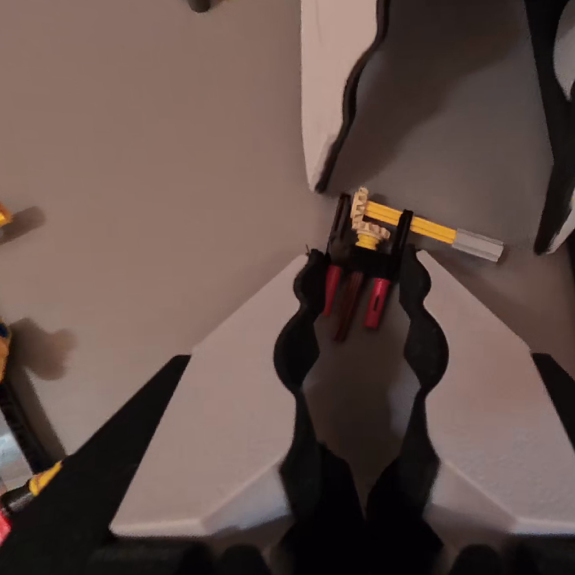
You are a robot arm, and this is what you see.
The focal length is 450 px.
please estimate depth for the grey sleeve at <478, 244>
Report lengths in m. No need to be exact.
0.14 m
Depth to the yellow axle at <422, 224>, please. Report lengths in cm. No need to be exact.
14 cm
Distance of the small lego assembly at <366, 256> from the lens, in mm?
143 mm
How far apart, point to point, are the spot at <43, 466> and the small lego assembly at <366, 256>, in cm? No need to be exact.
11 cm
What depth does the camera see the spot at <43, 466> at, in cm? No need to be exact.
14 cm
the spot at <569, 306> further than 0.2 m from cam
Nope
